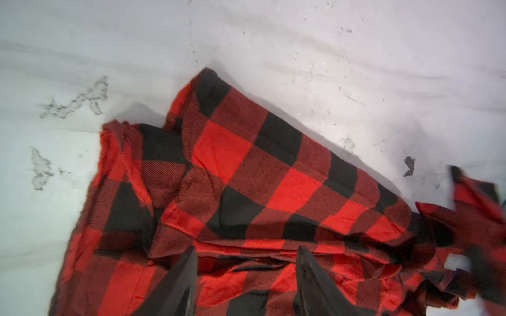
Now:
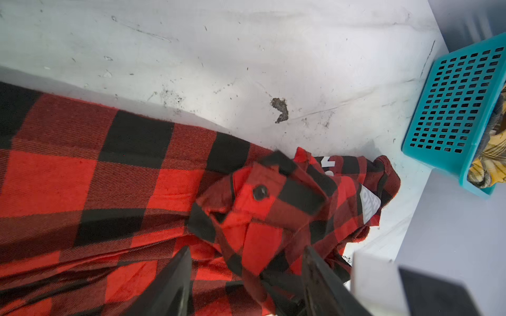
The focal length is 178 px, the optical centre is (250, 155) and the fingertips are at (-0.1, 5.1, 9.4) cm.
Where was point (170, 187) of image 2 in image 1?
[345, 212]
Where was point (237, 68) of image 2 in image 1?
[391, 129]
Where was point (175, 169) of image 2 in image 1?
[355, 202]
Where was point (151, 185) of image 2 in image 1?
[337, 208]
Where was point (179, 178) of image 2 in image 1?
[351, 207]
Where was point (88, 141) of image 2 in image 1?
[322, 169]
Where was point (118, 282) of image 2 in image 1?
[284, 275]
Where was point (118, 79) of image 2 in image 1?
[327, 126]
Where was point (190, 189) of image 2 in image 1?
[353, 217]
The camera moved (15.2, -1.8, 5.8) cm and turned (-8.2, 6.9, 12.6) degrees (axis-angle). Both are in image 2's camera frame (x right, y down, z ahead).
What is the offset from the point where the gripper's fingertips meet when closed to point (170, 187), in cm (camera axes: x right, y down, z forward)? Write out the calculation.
In image 1: (345, 212)
Lens distortion: small
With the camera's turn undone = (345, 212) rotated by (8.2, -6.9, -12.6) degrees = (324, 165)
Disparity in x = 324 - 170 = 154 px
Pixels from centre = 324 - 250 = 74 px
Depth = (focal length * move right - pixels from centre * move ahead) / disparity = (178 * 15.2 - 74 * 5.8) / 154 = (2705.6 - 429.2) / 154 = 2276.4 / 154 = 14.8 cm
Right of the camera ≈ -6.6 cm
Down from the camera ≈ 2.4 cm
From the fingertips = (right, down, depth) - fingertips = (-6.6, 2.4, 14.8) - (-0.1, 5.1, 9.4) = (-6.5, -2.7, 5.4) cm
Between the fingers? no
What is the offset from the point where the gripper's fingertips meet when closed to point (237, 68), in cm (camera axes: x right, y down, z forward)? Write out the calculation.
In image 1: (391, 129)
Lens distortion: small
With the camera's turn undone = (391, 129) rotated by (8.2, -6.9, -12.6) degrees = (353, 79)
Disparity in x = 353 - 237 = 116 px
Pixels from centre = 353 - 250 = 103 px
Depth = (focal length * move right - pixels from centre * move ahead) / disparity = (178 * 15.2 - 103 * 5.8) / 116 = (2705.6 - 597.4) / 116 = 2108.2 / 116 = 18.2 cm
Right of the camera ≈ -1.4 cm
Down from the camera ≈ -8.4 cm
From the fingertips = (right, down, depth) - fingertips = (-1.4, -8.4, 18.2) - (-0.1, 5.1, 9.4) = (-1.3, -13.5, 8.8) cm
Between the fingers? no
